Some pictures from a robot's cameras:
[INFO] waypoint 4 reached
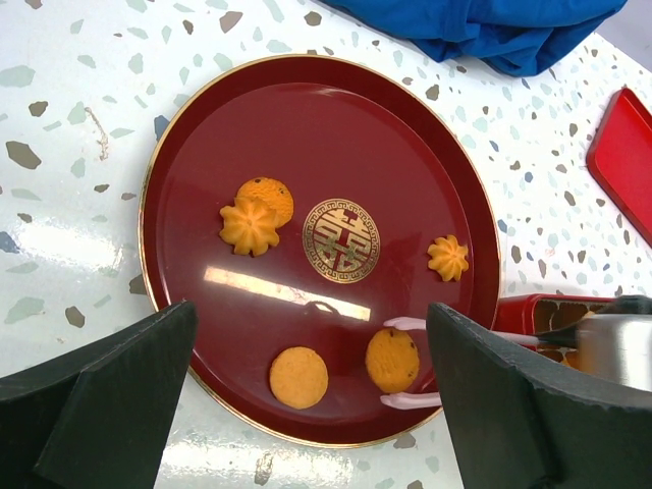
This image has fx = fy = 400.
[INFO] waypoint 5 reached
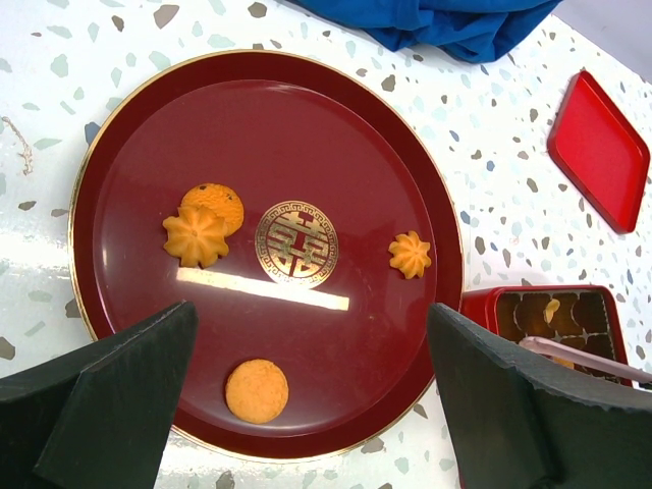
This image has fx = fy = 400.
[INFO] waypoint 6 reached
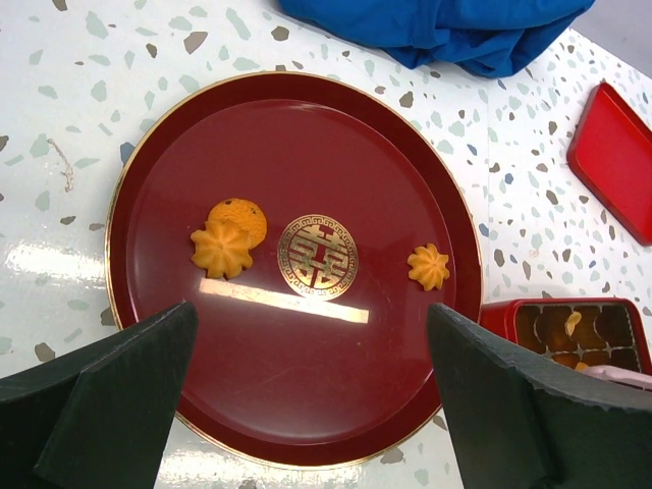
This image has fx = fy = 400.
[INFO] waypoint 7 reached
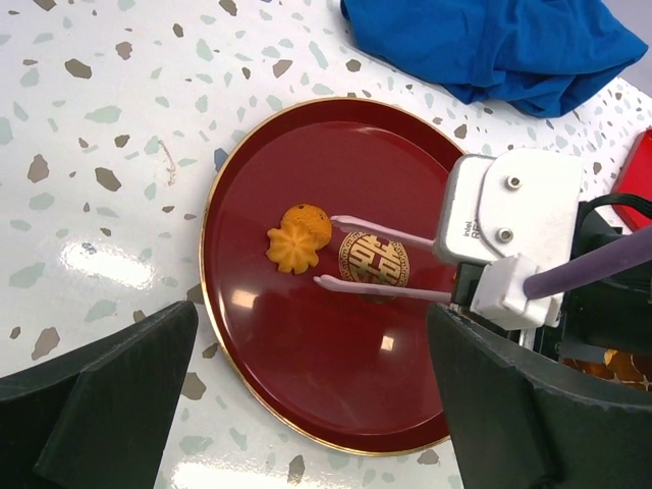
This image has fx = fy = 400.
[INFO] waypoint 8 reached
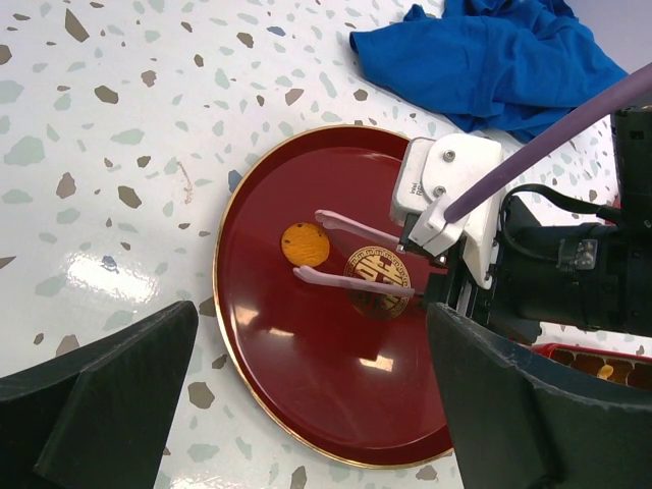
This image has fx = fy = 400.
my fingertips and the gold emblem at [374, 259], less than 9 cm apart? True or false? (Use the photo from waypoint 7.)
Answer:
false
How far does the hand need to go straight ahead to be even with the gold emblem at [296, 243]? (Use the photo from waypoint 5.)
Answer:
Close to 13 cm.
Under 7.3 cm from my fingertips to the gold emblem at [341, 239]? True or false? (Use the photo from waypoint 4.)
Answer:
false
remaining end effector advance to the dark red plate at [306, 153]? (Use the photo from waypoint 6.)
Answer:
Something like 21 cm.
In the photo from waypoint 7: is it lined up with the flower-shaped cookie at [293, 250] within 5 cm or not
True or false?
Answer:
false
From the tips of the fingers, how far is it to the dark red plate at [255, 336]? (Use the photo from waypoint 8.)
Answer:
Around 18 cm to the dark red plate at [255, 336].
